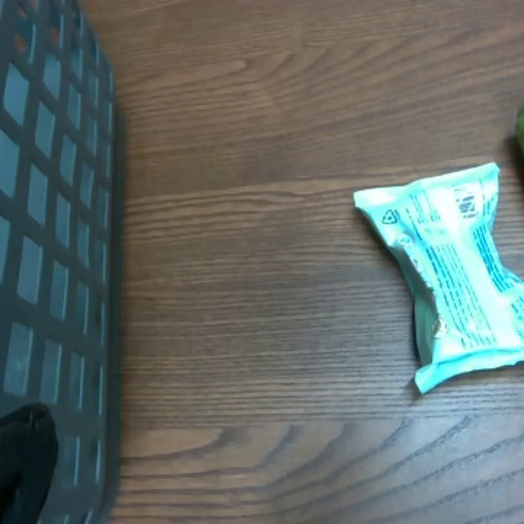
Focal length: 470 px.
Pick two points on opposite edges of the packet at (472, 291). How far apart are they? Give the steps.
Real span ≈ 11.4 cm
Edges: (433, 176), (497, 365)
Span in the image = √((497 − 433)² + (365 − 176)²) = 200 px
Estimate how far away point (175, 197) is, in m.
0.339
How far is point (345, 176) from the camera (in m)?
0.324
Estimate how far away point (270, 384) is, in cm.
27.5
